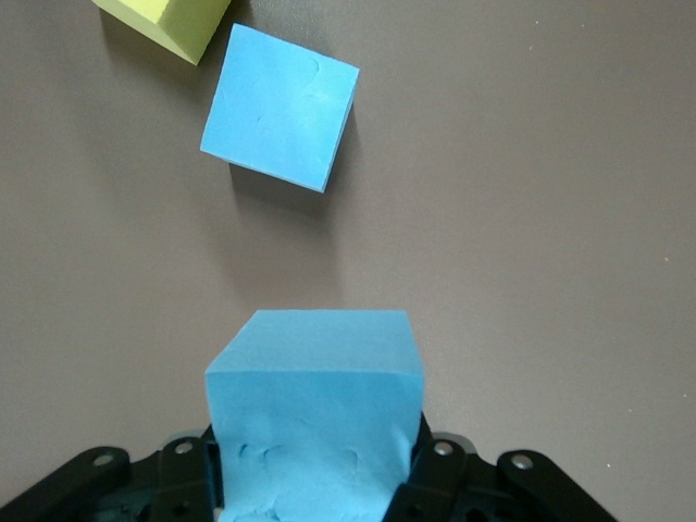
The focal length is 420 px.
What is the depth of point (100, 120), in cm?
24.7
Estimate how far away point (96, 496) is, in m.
0.099
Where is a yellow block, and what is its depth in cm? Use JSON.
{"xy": [182, 26], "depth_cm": 20.7}
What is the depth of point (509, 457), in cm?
11.0
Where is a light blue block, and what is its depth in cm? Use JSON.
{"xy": [284, 97], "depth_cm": 19.5}
